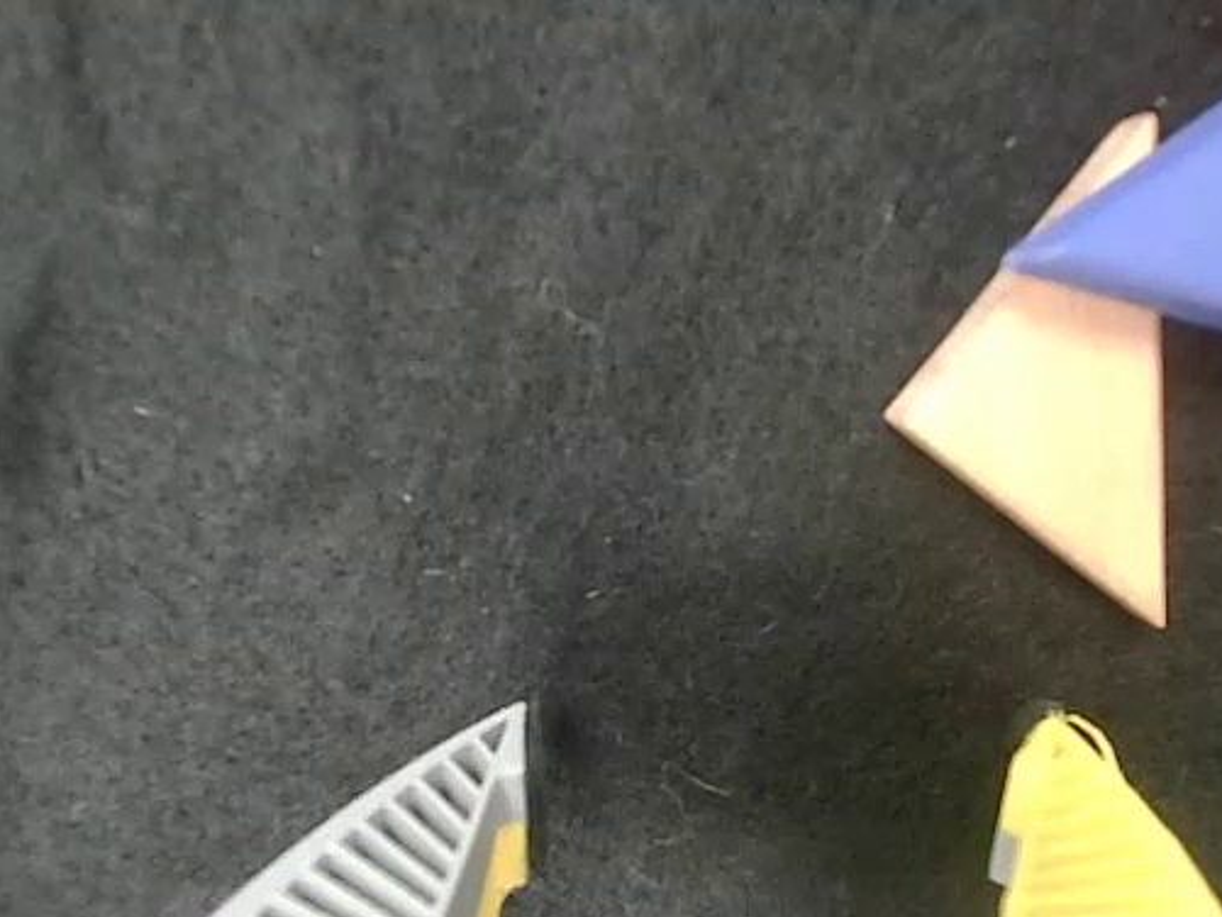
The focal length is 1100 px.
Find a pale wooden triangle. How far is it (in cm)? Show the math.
Position in the image: (1074, 452)
Edge pixels: (1020, 523), (1157, 348)
Size in the image = sqrt((1157 - 1020)**2 + (523 - 348)**2) = 222 px
Real size ~ 2.1 cm
Distance = focal length * real size / size in the image = 1100 * 2.1 / 222 = 10.4 cm
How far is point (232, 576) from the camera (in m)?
0.125
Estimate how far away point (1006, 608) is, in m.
0.124
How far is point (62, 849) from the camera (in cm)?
13.6
